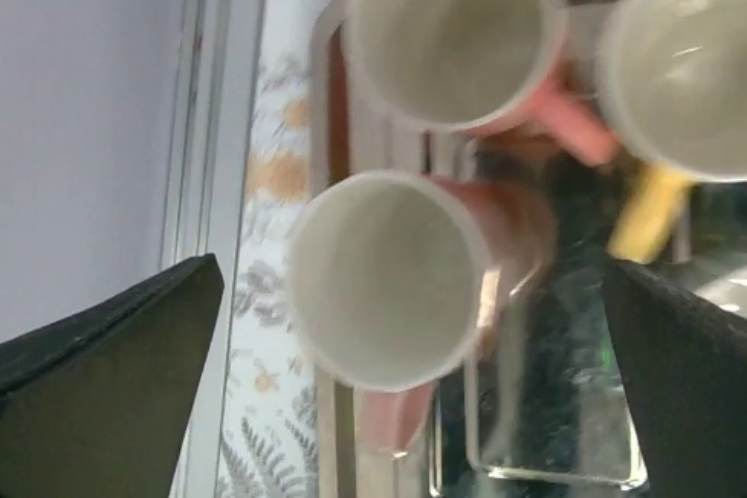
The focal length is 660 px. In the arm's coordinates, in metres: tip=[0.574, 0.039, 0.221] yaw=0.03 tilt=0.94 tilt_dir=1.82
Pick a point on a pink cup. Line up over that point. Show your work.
Pink cup: at (417, 249)
Going straight down, the gripper lands at: (490, 243)
Error right in the picture ≈ -0.038 m
Error up in the picture ≈ -0.005 m
Picture right, in the arm's axes = (cos(yaw), sin(yaw)) = (cos(0.03), sin(0.03)) = (1.000, 0.030)
Picture up, in the arm's axes = (-sin(yaw), cos(yaw)) = (-0.030, 1.000)
Move = error right × picture right + error up × picture up = -0.038 × (1.000, 0.030) + (-0.005) × (-0.030, 1.000) = (-0.038, -0.006) m
Goal = tip + move = (0.574, 0.039) + (-0.038, -0.006) = (0.536, 0.033) m
Length of the move = √((-0.038)² + (-0.006)²) = 0.038 m
Lined up before moving (within 0.02 m)? 0.038 ≥ 0.02, so no
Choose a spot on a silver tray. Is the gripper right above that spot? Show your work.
Silver tray: at (521, 471)
Going straight down, the gripper lands at: (490, 243)
Error right in the picture ≈ -0.002 m
Error up in the picture ≈ -0.125 m
Picture right, in the arm's axes = (cos(yaw), sin(yaw)) = (cos(0.03), sin(0.03)) = (1.000, 0.030)
Picture up, in the arm's axes = (-sin(yaw), cos(yaw)) = (-0.030, 1.000)
Move = error right × picture right + error up × picture up = -0.002 × (1.000, 0.030) + (-0.125) × (-0.030, 1.000) = (0.002, -0.125) m
Goal = tip + move = (0.574, 0.039) + (0.002, -0.125) = (0.576, -0.086) m
Length of the move = √(0.002² + (-0.125)²) = 0.125 m
Lined up (within 0.02 m)? 0.125 ≥ 0.02, so no
